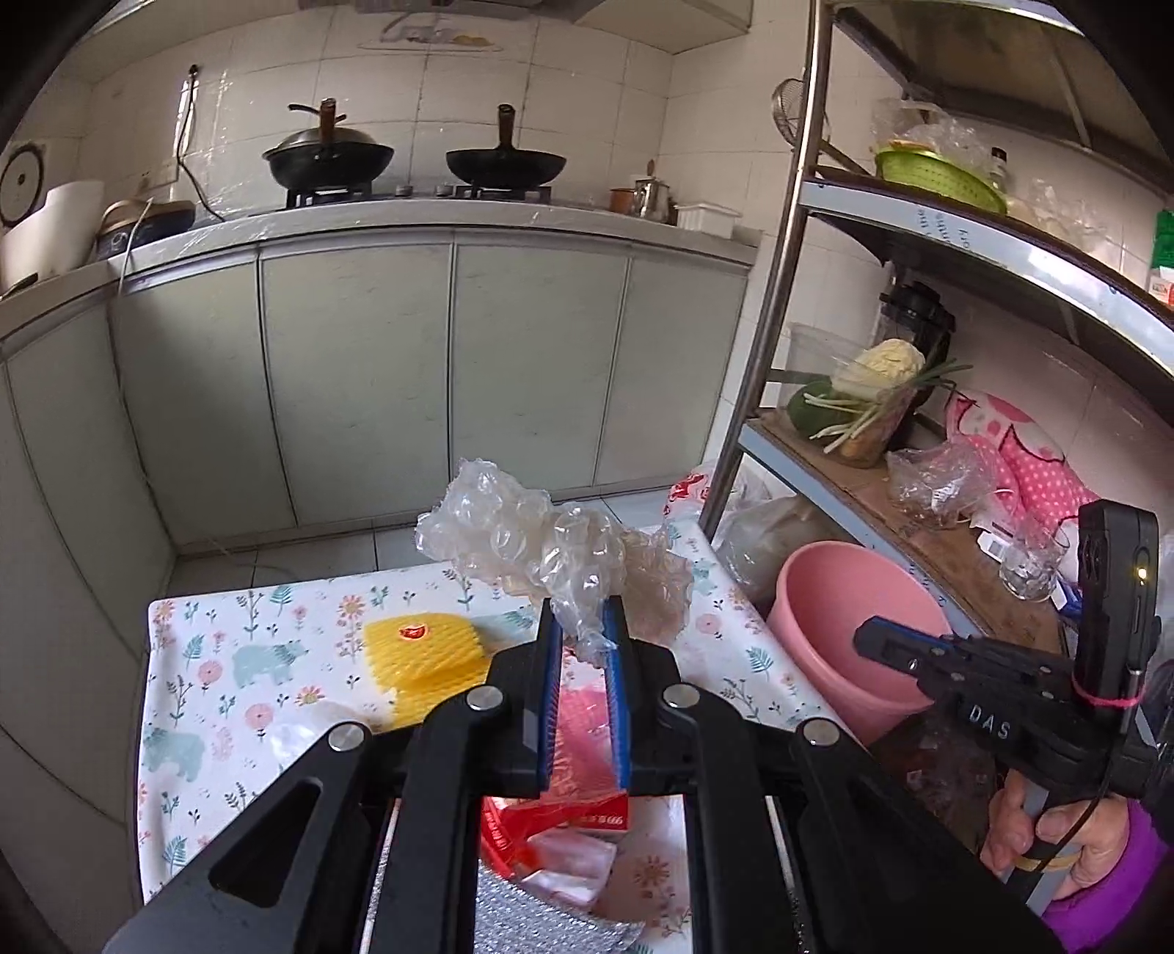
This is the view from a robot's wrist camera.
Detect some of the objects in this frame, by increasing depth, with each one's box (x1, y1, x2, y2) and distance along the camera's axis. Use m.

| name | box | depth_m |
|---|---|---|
| red plastic package | [481, 798, 617, 910] | 0.167 |
| pink plastic bucket | [768, 541, 949, 745] | 0.481 |
| cauliflower | [831, 338, 925, 401] | 0.514 |
| black blender | [877, 281, 955, 449] | 0.561 |
| black wok | [263, 99, 394, 193] | 0.634 |
| black wok | [446, 104, 566, 190] | 0.847 |
| white plastic container | [677, 203, 741, 239] | 0.914 |

